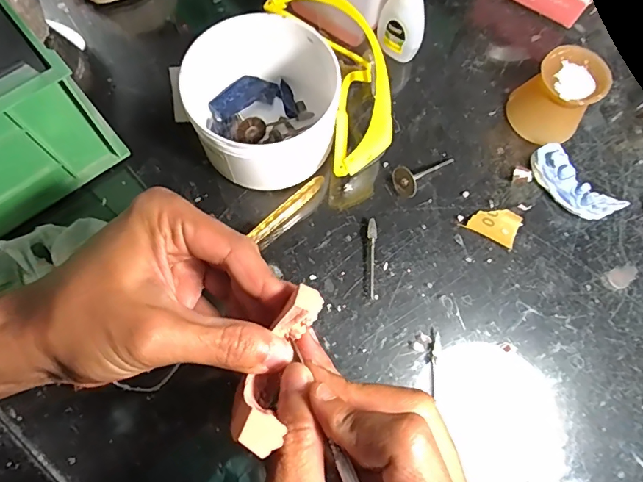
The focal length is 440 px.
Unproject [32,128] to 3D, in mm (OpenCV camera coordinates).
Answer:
(-155, -60, 239)

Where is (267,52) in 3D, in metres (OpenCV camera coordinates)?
(-0.036, -0.125, 0.295)

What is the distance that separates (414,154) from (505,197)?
70 millimetres

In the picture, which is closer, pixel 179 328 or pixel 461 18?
pixel 179 328

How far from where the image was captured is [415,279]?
287 millimetres

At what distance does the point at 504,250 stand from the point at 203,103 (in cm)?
22.2

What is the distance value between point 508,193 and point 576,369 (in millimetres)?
121

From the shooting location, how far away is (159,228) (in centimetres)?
20.3

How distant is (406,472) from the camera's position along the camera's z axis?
0.151 meters

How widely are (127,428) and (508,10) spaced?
40.7cm

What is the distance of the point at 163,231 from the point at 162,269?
18mm

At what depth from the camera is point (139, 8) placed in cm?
35.4

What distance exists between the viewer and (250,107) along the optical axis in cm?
31.1

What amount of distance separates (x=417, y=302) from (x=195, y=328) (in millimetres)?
149

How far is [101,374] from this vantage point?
18.3 cm

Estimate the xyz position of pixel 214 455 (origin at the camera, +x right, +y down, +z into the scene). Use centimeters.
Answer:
(-6.0, 12.0, 25.0)

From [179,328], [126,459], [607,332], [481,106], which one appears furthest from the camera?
[481,106]

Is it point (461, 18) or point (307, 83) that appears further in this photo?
point (461, 18)

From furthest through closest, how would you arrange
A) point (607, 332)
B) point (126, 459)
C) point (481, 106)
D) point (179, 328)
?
point (481, 106)
point (607, 332)
point (126, 459)
point (179, 328)

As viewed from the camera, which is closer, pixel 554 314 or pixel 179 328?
pixel 179 328

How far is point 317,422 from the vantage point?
177mm

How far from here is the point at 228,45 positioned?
0.927ft

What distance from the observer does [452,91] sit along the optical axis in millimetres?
332
